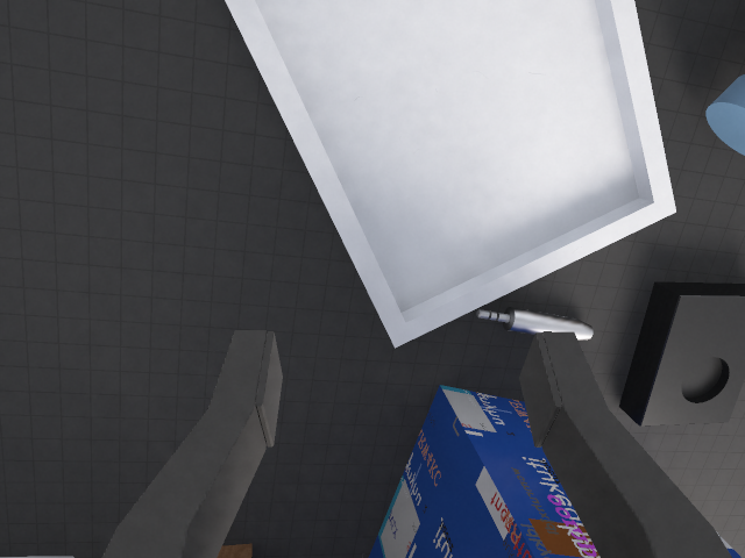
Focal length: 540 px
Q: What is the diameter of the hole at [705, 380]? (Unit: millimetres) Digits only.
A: 24
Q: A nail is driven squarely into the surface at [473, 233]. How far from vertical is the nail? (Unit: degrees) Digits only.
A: 0
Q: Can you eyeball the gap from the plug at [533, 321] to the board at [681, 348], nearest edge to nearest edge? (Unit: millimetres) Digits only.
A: 29
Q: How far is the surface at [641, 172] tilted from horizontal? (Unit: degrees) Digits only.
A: 89
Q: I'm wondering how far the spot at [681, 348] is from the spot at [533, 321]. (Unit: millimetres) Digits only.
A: 68
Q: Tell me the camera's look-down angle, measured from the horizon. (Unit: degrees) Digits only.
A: 67
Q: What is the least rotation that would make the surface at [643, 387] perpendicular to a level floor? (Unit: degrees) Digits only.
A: 0
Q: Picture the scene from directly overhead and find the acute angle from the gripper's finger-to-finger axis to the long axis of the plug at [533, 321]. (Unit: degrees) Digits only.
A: 14
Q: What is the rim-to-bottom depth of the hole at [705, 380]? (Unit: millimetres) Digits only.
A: 4
